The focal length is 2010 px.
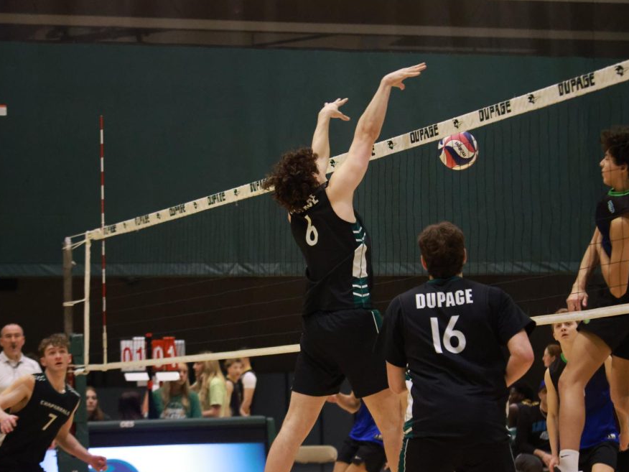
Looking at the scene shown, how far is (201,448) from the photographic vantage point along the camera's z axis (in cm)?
1777

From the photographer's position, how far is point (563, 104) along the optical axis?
2613cm

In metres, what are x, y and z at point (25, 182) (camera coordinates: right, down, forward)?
(-3.77, -0.69, 26.34)

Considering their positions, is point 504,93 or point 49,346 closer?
point 49,346

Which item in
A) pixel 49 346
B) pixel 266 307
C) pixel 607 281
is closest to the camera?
pixel 607 281

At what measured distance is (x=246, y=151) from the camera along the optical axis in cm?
2716

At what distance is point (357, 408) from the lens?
17996mm

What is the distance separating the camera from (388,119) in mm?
27364

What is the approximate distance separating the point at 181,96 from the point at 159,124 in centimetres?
52

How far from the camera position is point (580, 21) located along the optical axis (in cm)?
2758

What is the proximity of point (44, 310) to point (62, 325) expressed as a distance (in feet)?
4.55

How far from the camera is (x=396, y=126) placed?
27331mm

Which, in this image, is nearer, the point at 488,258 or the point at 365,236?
the point at 365,236

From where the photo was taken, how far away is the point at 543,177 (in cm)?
2685

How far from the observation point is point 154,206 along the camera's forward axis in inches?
1047

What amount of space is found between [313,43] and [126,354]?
7.99 meters

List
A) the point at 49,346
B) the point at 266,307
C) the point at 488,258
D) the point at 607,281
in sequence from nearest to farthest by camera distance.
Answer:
the point at 607,281 → the point at 49,346 → the point at 488,258 → the point at 266,307

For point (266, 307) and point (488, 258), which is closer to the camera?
point (488, 258)

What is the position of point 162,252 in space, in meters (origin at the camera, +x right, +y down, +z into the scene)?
(-1.99, 0.22, 26.48)

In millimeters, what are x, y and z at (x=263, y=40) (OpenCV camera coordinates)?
(-702, -2672, 27575)

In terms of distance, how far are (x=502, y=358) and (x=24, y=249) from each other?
1798 centimetres

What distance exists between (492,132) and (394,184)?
1.41 meters

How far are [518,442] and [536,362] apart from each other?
16.7 meters
